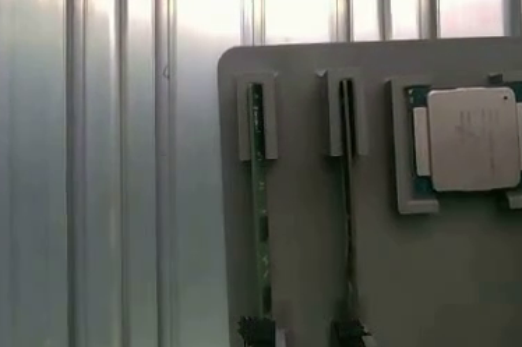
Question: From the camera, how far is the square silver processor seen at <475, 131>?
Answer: roughly 22.7 centimeters

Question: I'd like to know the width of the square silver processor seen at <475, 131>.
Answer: roughly 3.7 centimeters

